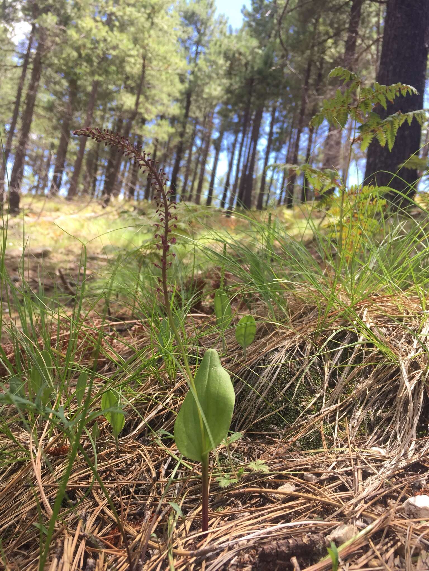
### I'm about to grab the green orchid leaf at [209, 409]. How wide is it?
29 millimetres

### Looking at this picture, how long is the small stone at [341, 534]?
18 millimetres

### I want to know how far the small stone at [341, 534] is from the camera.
203 millimetres

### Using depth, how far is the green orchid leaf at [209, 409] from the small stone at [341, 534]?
93 millimetres

